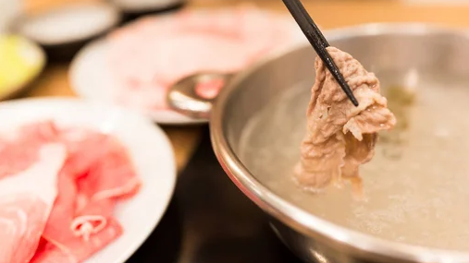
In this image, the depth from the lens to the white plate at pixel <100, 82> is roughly 0.677 m.
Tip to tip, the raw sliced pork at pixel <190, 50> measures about 0.185 m.
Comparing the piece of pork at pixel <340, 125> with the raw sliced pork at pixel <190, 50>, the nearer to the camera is the piece of pork.
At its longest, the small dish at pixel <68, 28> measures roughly 0.118 m.
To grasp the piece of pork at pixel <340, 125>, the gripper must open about 0.056 m.
